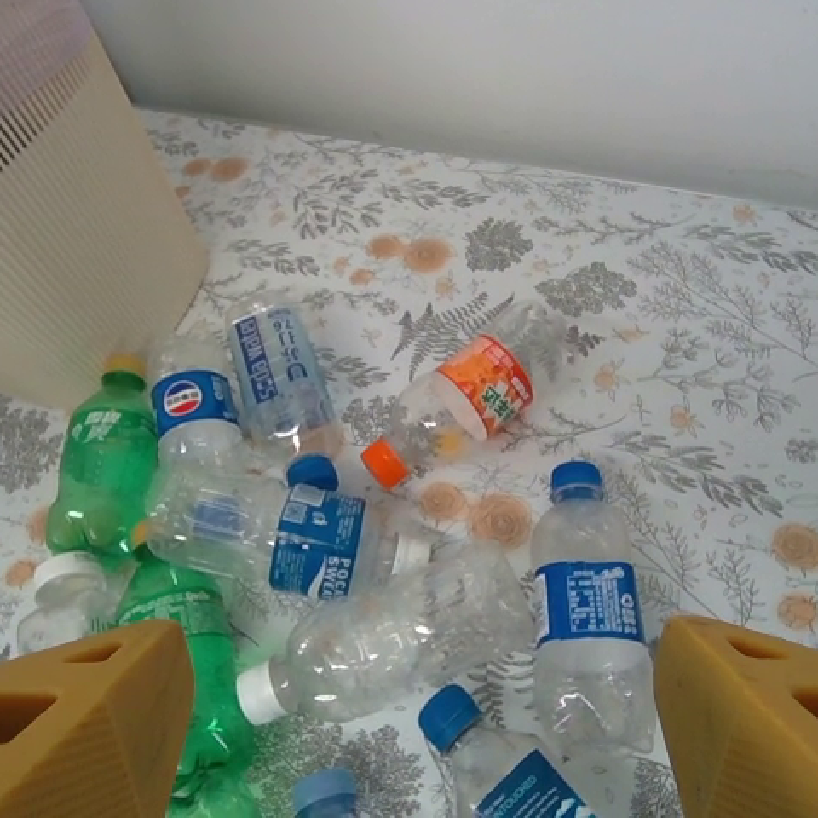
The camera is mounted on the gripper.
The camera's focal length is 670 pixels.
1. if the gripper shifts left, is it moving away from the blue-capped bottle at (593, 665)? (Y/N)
Y
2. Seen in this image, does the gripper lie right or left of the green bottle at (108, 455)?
Right
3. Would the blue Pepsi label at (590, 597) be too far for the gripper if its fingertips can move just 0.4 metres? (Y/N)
N
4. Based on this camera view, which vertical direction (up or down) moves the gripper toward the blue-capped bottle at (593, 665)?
Down
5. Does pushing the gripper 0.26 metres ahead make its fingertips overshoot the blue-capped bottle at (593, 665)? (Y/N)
Y
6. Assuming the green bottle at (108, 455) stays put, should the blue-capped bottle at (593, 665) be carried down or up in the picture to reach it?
Up
